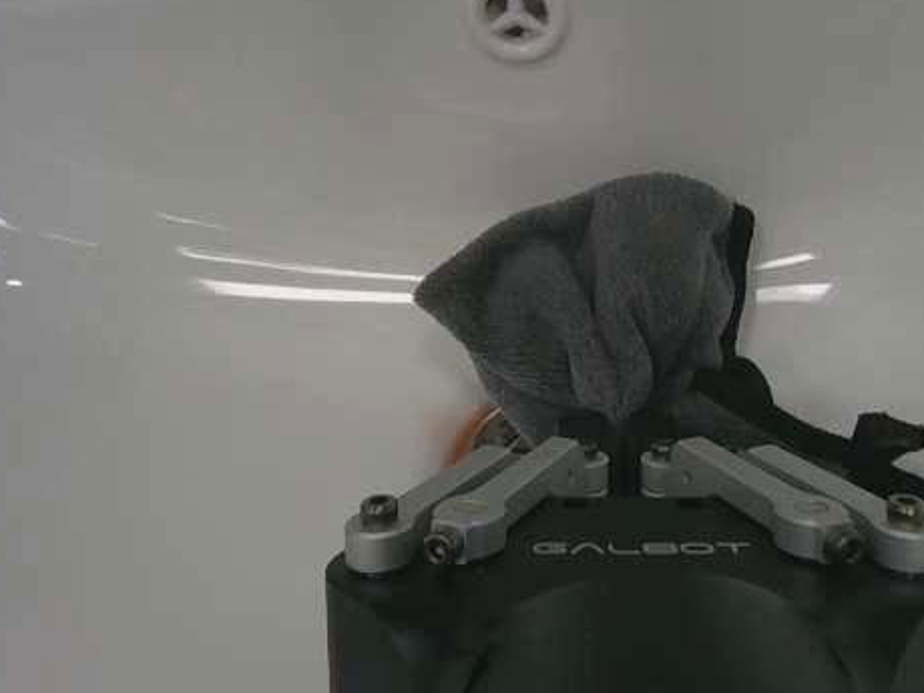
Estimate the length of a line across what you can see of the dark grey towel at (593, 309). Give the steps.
Physical size ≈ 5.8 cm
Opposite edges: (556, 202), (631, 415)
Size in the image = √((631 − 556)² + (415 − 202)²) = 226 px
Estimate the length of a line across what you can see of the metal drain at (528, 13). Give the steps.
Physical size ≈ 2.7 cm
Opposite edges: (469, 13), (565, 13)
Size in the image = 565 − 469 = 96 px
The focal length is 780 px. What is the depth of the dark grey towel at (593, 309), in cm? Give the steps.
Depth = focal length × physical size / size in the image = 780 × 5.8 / 226 = 20.0 cm
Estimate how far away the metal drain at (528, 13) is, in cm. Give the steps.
Depth = focal length × physical size / size in the image = 780 × 2.7 / 96 = 21.9 cm
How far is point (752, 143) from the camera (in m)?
0.224
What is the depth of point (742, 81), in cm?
21.5
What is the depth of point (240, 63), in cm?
23.5
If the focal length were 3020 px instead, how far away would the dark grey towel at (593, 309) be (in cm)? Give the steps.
Depth = focal length × physical size / size in the image = 3020 × 5.8 / 226 = 77.5 cm
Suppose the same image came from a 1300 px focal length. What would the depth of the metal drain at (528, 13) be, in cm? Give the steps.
Depth = focal length × physical size / size in the image = 1300 × 2.7 / 96 = 36.6 cm
